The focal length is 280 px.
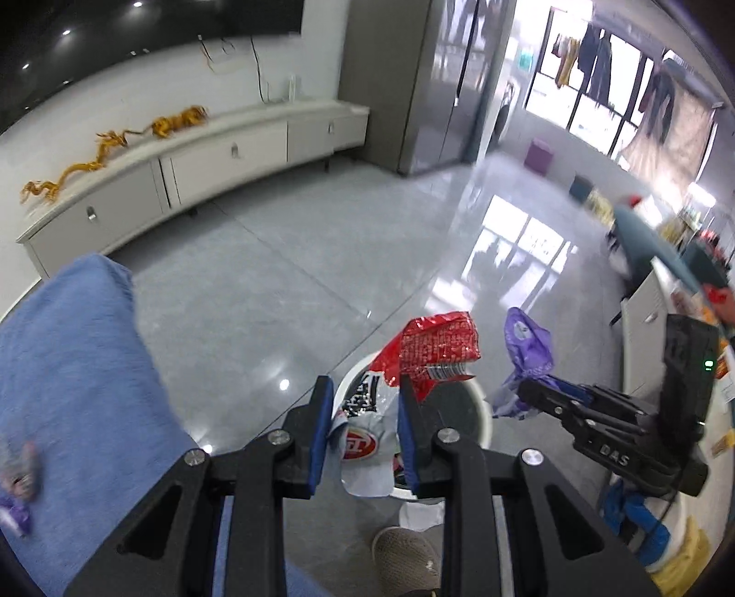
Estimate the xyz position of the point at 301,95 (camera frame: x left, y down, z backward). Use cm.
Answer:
(36.0, -124.5, -125.7)

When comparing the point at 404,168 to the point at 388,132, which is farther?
the point at 404,168

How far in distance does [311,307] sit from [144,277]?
0.664 metres

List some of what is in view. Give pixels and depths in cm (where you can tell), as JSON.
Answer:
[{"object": "red wrapper", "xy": [438, 344], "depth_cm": 13.0}, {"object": "blue worktop", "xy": [69, 367]}]

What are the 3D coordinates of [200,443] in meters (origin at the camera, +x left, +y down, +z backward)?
(0.384, 0.314, -0.528)

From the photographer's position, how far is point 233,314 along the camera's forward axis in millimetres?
778

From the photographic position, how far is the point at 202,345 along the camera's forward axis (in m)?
0.696

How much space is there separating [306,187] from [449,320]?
1.397 m

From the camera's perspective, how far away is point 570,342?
903mm

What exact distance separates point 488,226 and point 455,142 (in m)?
0.863

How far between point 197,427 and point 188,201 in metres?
0.880

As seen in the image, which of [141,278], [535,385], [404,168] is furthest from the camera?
[404,168]

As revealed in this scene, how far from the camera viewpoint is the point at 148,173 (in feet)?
2.303

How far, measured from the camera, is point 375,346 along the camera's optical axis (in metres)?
0.784

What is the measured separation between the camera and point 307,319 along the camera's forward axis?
0.811 metres

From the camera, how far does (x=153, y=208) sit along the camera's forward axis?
2.637 feet

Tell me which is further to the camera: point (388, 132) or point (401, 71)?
point (388, 132)

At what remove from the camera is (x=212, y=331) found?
0.731 meters
